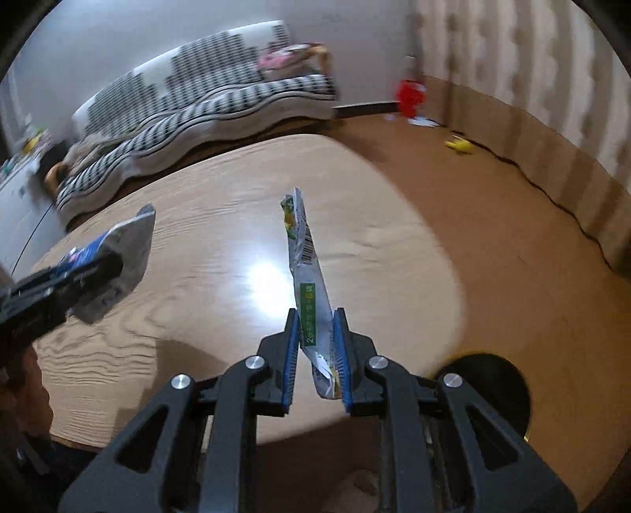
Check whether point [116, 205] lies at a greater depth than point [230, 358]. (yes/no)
yes
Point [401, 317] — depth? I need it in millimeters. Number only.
190
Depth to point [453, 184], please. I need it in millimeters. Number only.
1035
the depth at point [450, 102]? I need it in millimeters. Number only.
1379
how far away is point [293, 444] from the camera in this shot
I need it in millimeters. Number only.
150
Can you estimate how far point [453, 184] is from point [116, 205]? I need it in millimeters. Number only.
1341
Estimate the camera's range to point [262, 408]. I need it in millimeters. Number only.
64
